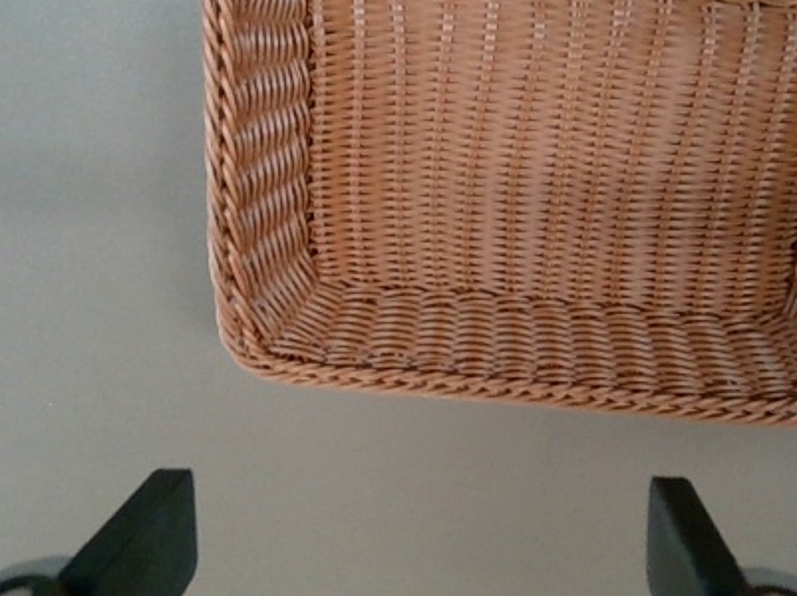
Input: In the hand cam, gripper up or down to aim squarely at the brown wicker basket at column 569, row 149?
Output: up
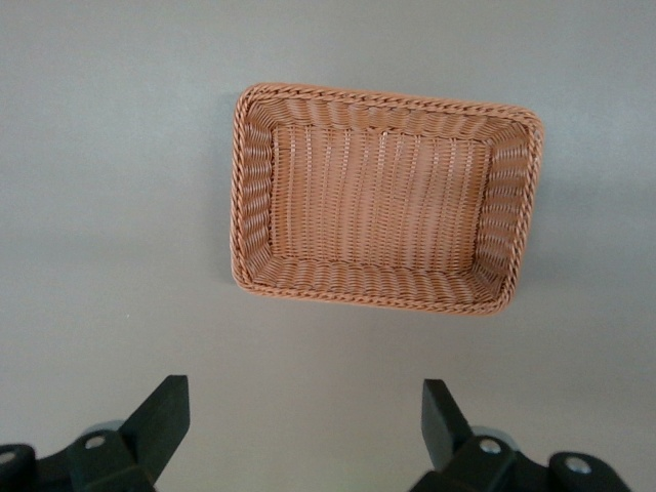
Input: In the hand cam, gripper up or down to aim squarely at the brown wicker basket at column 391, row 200?
Output: up
